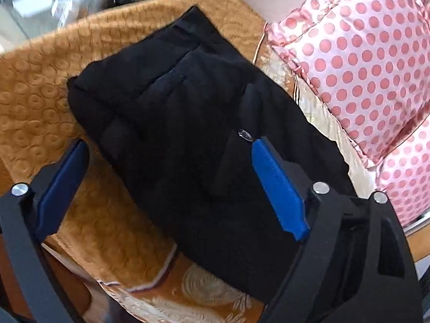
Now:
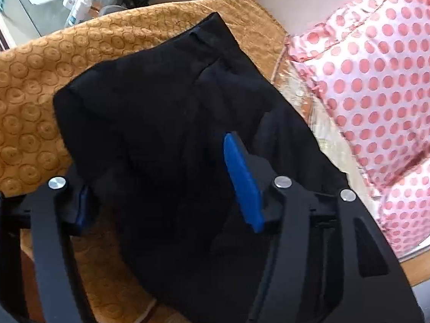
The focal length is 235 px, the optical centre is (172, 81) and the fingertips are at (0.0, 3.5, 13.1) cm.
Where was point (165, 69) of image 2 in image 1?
[156, 55]
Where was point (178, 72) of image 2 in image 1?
[167, 57]
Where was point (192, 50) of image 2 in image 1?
[177, 39]
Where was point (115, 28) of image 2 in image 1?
[111, 22]
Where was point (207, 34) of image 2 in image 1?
[189, 24]
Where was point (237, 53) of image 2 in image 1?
[218, 39]
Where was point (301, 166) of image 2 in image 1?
[290, 138]
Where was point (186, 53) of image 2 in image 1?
[173, 38]
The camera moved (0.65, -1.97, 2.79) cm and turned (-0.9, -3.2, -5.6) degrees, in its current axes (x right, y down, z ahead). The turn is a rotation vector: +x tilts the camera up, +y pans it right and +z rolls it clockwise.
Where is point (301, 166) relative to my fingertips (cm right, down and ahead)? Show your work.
In image 1: (290, 138)
Lens distortion: too large to triangulate
Estimated depth ≈ 18.1 cm
Right of the camera ≈ 11.9 cm
Down from the camera ≈ 7.8 cm
Offset = (right, down, depth) - fingertips = (11.9, 7.8, 18.1) - (0.0, 3.5, 13.1) = (11.9, 4.3, 5.0) cm
Would the fingertips close on that exact spot? no
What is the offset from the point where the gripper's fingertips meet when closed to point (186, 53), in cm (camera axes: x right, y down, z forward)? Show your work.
In image 1: (173, 38)
Lens distortion: small
With the camera's turn undone = (173, 38) rotated by (0.9, 3.2, 5.6) degrees = (191, 35)
Shift in y = 35 - 53 = -18 px
Pixels from centre = 35 - 81 = -46 px
Depth = (focal length × move down - pixels from centre × move ahead) / shift = (235 × (-1.97) - (-46) × 2.79) / (-18) = (-462.95 - (-128.34)) / (-18) = -334.61 / (-18) = 18.6 cm
Right of the camera = (x - centre x) × depth / focal length = (186 - 172) × 18.6 / 235 = 1.1 cm
Down from the camera = (y - centre y) × depth / focal length = (53 - 81) × 18.6 / 235 = -2.2 cm
Offset = (right, down, depth) - fingertips = (1.1, -2.2, 18.6) - (0.0, 3.5, 13.1) = (1.1, -5.7, 5.5) cm
Would the fingertips close on that exact spot? no
